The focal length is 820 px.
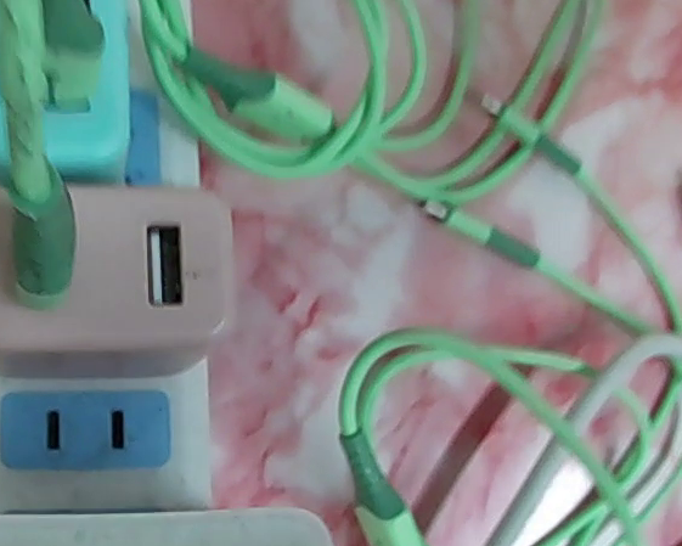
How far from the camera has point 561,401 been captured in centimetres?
22.4

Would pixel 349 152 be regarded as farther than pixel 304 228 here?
No

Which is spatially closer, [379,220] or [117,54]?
[117,54]

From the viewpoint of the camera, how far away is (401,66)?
231 mm

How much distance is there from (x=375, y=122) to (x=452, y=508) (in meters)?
0.099

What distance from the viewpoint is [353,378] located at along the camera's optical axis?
0.199 meters

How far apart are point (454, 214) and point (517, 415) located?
0.057 meters

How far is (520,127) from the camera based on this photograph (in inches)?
9.26

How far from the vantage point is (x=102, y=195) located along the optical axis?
0.118 metres

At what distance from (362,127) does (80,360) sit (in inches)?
3.48

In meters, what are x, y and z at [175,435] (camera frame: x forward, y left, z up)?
(0.159, 0.032, -0.032)

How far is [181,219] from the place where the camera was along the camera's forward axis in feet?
0.400

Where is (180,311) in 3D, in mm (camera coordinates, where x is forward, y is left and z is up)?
(119, 23, -6)

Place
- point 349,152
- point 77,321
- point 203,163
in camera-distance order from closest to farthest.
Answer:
point 77,321 < point 349,152 < point 203,163

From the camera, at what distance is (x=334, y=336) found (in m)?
0.206

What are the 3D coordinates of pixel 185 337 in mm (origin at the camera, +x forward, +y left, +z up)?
(119, 23, -9)

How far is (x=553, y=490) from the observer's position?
8.58 inches

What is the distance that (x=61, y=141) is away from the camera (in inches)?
4.66

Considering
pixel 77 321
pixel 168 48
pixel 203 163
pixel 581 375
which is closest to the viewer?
pixel 77 321

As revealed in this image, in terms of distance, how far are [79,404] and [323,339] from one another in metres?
0.070

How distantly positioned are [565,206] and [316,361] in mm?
92

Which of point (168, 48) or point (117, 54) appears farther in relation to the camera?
point (168, 48)

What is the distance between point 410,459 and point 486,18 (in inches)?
5.28
